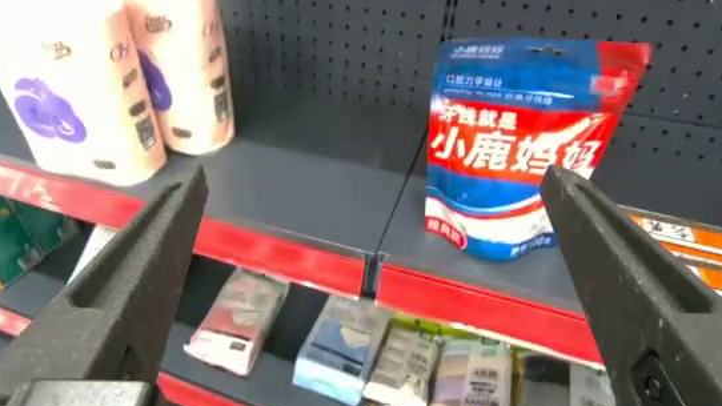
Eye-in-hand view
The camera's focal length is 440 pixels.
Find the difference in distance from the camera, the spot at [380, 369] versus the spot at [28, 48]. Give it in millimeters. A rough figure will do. 348
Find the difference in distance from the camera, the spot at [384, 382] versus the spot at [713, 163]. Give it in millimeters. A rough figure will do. 151
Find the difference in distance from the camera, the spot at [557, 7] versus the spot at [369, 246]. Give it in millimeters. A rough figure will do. 102
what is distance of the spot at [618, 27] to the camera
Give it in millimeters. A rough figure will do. 516
